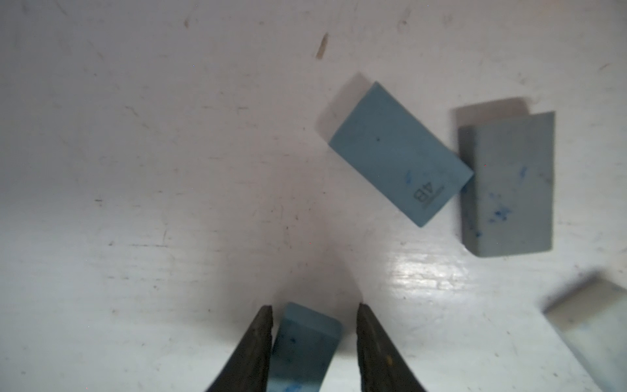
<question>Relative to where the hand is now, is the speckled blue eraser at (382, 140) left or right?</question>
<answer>right</answer>
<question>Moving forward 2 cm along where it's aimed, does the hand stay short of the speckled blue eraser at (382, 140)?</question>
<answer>No.</answer>
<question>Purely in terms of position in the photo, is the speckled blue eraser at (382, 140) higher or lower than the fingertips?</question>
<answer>Higher.</answer>
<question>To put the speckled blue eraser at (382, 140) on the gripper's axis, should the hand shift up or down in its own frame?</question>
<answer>Up.</answer>
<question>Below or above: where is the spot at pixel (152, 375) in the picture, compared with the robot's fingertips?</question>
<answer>Below.</answer>
